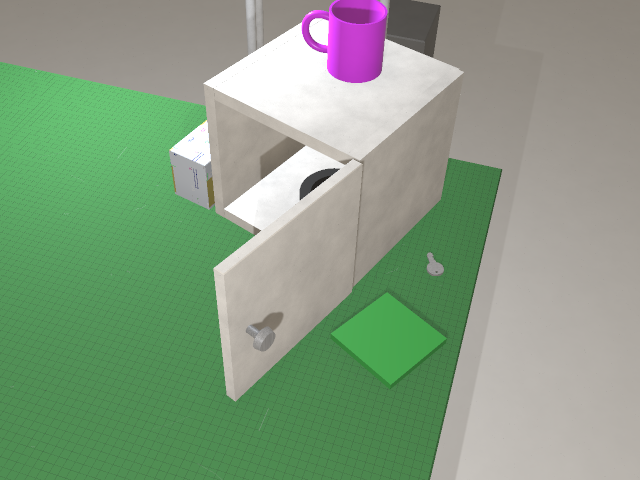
Any idea how wide the tile at [388, 339] is, in cm?

10cm

The key at [434, 266] is how far from the camera, in cm?

105cm

